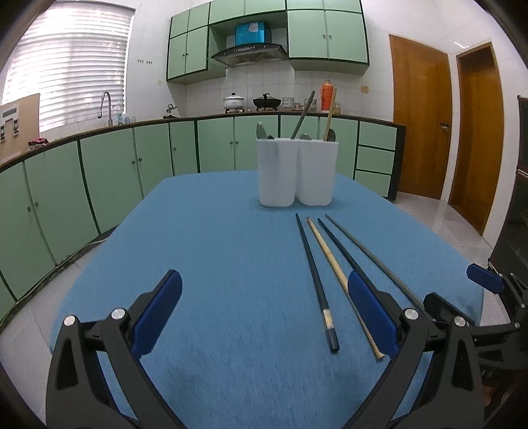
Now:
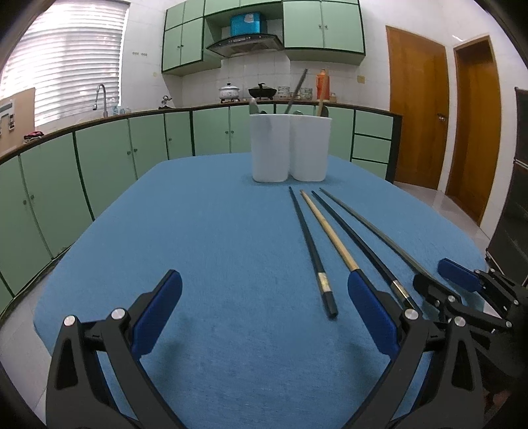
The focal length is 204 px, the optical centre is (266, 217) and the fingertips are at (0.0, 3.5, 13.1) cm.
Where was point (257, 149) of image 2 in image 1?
[264, 174]
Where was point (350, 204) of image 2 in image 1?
[354, 233]
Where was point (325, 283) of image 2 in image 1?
[329, 320]
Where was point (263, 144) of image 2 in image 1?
[271, 169]
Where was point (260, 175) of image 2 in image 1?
[266, 199]
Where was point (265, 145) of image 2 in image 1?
[272, 170]
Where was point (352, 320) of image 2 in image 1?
[351, 352]
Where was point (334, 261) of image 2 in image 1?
[338, 297]
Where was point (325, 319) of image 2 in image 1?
[327, 353]
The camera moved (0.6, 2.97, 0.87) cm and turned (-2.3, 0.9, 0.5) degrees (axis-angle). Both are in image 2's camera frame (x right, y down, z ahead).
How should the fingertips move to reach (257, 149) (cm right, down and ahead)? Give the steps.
Match in image 1: (264, 174)
Lens distortion: too large to triangulate
Depth by eye ≈ 34.6 cm
Right of the camera ≈ -1.6 cm
Down from the camera ≈ -12.0 cm
Offset = (right, down, depth) - fingertips = (-1.6, -12.0, 34.6) - (0.0, 3.5, 13.1) = (-1.6, -15.5, 21.5) cm
Between the fingers? no
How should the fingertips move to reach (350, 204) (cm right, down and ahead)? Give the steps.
Match in image 1: (354, 233)
Lens distortion: too large to triangulate
Depth by eye ≈ 28.8 cm
Right of the camera ≈ 12.7 cm
Down from the camera ≈ -1.9 cm
Offset = (right, down, depth) - fingertips = (12.7, -1.9, 28.8) - (0.0, 3.5, 13.1) = (12.7, -5.4, 15.7) cm
Between the fingers? no
